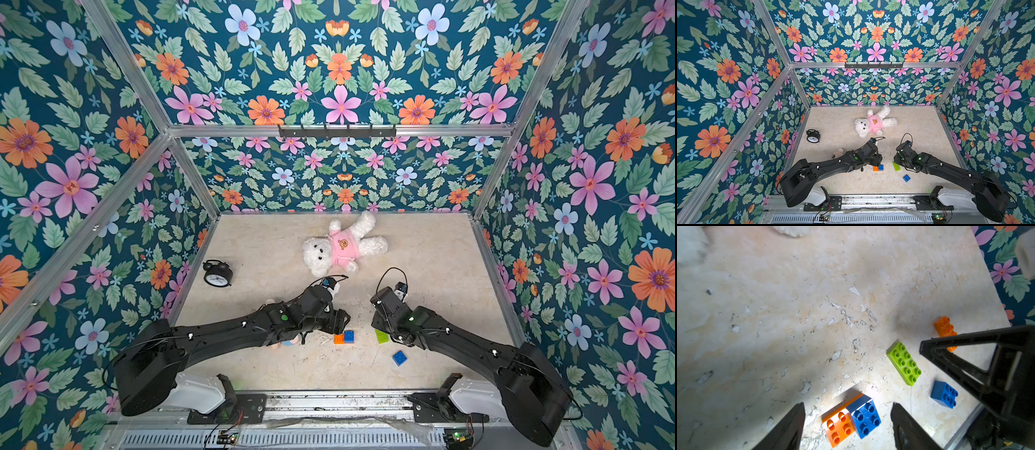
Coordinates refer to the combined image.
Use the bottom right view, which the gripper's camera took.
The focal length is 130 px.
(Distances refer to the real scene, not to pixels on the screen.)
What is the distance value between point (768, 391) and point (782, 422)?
9.7 cm

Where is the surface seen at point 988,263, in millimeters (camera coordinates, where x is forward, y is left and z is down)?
(436, -485, -248)

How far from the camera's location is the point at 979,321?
325 mm

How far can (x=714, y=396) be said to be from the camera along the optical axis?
0.421 ft

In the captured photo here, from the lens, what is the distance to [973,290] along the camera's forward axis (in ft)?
1.103

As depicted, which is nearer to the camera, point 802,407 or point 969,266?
point 802,407

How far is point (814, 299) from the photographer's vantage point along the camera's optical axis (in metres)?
0.179

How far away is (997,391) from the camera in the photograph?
8.9 cm

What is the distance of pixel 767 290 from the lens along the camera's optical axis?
15.9cm

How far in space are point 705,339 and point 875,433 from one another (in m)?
0.236

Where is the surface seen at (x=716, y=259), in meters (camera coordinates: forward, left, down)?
(0.145, 0.155, -0.087)

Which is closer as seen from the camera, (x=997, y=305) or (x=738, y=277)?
(x=738, y=277)

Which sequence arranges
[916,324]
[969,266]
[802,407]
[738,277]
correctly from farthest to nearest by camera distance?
[969,266]
[916,324]
[738,277]
[802,407]

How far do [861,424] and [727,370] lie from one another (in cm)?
16.0

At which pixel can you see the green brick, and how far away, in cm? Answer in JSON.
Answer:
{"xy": [903, 363], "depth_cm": 20.3}

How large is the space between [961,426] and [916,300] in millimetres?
251

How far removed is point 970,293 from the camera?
0.330m

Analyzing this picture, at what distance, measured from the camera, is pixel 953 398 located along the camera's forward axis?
0.730 feet
